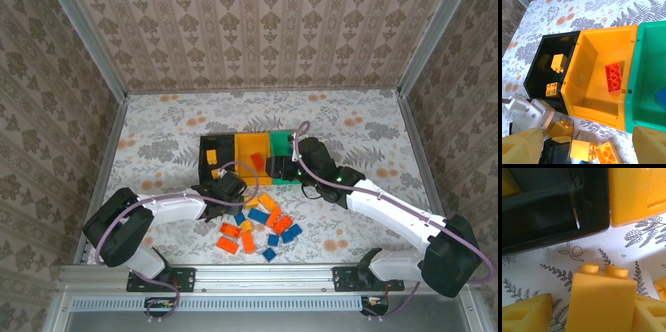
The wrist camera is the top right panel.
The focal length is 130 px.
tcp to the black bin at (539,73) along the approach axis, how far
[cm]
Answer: 25.2
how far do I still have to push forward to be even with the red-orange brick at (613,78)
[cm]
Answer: 18.8
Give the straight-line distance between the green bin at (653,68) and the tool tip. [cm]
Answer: 22.5
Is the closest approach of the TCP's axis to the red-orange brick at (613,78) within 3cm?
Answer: no
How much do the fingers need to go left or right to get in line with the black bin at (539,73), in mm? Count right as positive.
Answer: -120
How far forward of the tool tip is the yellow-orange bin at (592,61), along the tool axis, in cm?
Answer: 24.5
